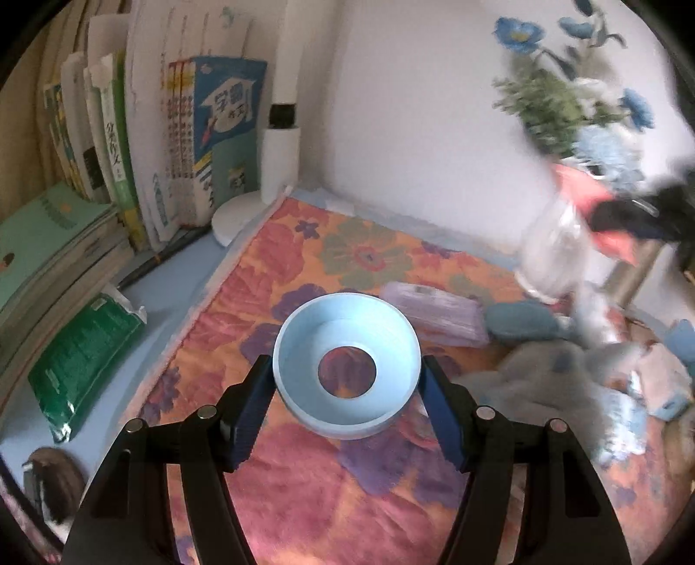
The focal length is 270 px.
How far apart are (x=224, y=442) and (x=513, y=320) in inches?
9.38

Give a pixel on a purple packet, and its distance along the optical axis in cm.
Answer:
[439,313], 19.7 cm

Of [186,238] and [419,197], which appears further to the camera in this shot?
[419,197]

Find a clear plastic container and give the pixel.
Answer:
(552, 252)

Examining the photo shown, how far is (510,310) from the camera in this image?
0.715 ft

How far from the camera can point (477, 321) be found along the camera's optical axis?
0.656 ft

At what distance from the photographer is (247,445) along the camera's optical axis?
71 mm

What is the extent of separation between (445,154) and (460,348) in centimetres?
25.7

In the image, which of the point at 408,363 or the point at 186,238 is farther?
the point at 186,238

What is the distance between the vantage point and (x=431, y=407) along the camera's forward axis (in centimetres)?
9.0

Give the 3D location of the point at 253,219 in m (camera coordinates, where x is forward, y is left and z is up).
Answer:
(0.265, 0.096, 0.075)

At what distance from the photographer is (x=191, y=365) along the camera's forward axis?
0.153 m

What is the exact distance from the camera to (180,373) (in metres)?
0.146

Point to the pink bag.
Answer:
(582, 191)

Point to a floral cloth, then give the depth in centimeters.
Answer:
(304,487), 11.2 centimeters

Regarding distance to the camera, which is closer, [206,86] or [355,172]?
[206,86]

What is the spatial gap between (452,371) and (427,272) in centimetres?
11.7

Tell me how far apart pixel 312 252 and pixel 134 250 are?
0.214m

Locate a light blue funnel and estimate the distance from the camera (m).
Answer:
(346, 365), 0.177 m

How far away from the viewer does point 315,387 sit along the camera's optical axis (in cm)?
11.4

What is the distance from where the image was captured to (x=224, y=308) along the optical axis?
0.192 meters

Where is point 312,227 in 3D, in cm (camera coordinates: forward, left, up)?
(27.2, 3.3, 6.6)

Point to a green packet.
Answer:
(83,361)
